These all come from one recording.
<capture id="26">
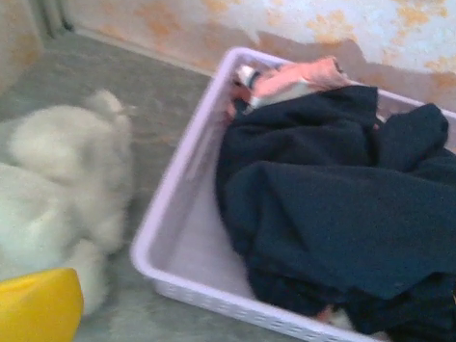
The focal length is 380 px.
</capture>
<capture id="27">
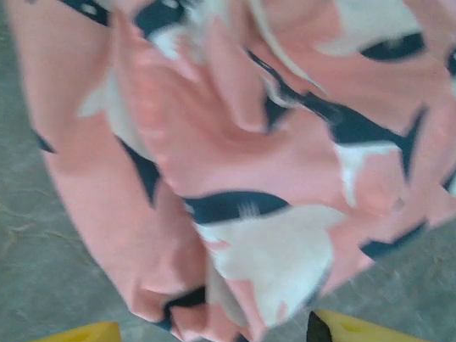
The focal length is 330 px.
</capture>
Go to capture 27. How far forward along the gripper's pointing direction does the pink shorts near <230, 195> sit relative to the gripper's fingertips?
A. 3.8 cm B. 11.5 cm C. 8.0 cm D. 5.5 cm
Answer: C. 8.0 cm
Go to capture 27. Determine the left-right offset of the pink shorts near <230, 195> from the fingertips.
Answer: right: 0.8 cm
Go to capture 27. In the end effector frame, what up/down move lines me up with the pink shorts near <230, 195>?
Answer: up: 0.5 cm
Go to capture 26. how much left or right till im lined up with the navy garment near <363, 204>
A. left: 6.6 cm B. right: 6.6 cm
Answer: B. right: 6.6 cm
